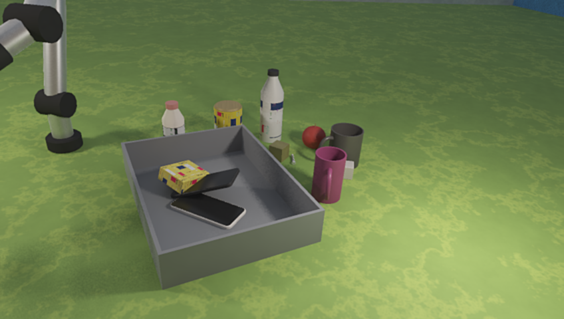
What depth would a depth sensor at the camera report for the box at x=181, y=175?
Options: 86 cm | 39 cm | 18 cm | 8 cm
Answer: 86 cm
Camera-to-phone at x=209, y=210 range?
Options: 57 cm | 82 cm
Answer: 82 cm
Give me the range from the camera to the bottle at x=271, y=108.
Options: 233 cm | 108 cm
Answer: 108 cm
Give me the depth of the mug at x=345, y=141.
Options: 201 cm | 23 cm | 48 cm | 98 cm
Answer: 98 cm
